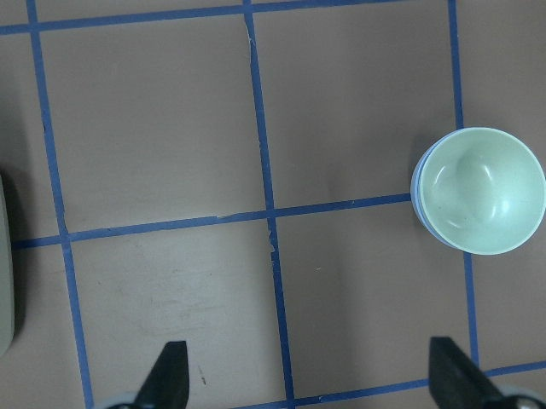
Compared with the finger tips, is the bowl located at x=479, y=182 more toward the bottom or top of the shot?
The bowl located at x=479, y=182 is nearer the top of the shot than the finger tips.
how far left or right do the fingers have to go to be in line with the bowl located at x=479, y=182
Approximately 23.2 cm to the right.
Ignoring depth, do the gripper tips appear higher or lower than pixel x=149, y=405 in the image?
The gripper tips are higher in the image.
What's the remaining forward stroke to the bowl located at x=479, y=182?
32.0 cm.
